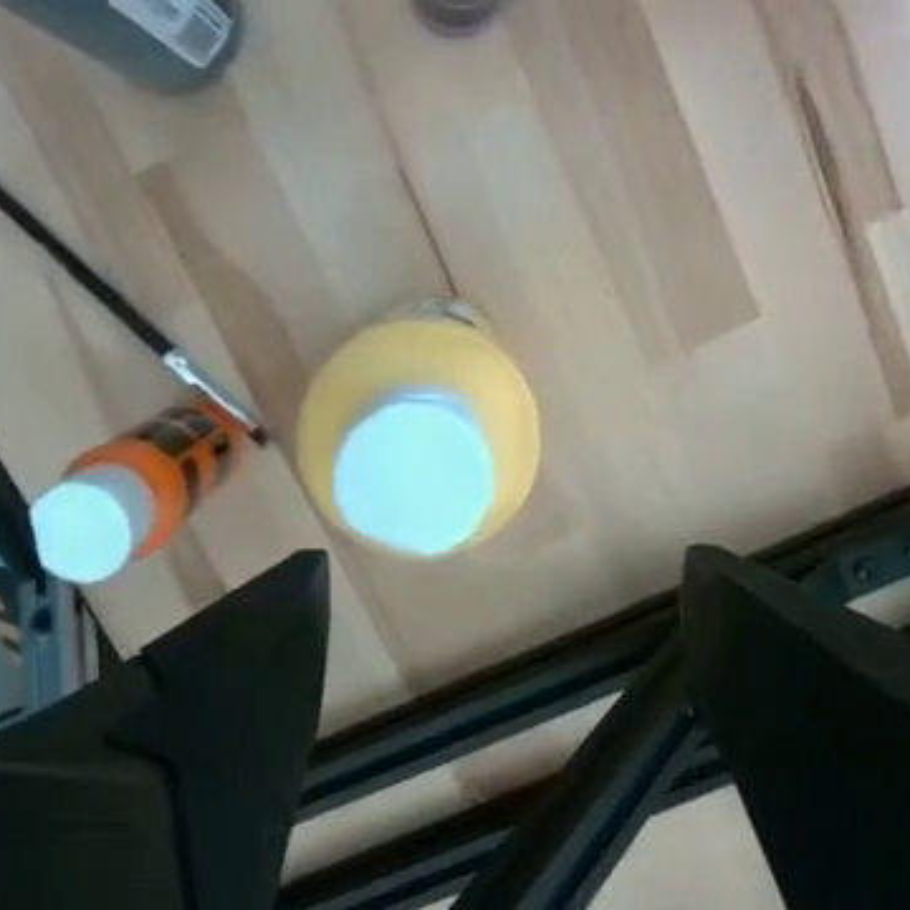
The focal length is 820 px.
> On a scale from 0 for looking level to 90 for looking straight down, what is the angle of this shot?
Roughly 77 degrees.
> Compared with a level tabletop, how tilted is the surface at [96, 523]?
Roughly 12 degrees.
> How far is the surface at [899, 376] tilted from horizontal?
Roughly 0 degrees.
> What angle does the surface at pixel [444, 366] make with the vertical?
Roughly 41 degrees.
